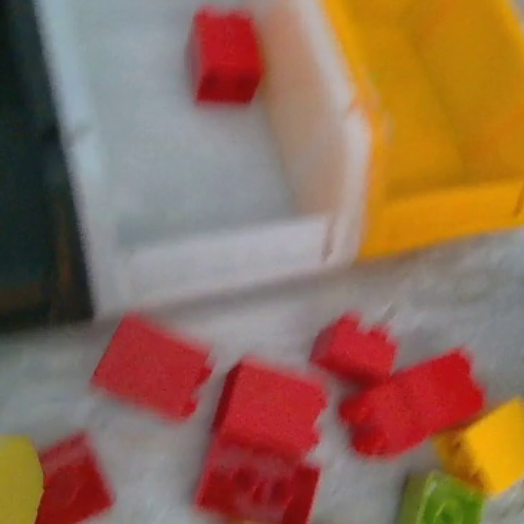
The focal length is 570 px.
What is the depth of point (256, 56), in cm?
29.5
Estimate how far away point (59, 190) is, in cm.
19.6
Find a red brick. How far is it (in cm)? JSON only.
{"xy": [226, 55], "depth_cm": 28.9}
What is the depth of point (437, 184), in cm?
34.4
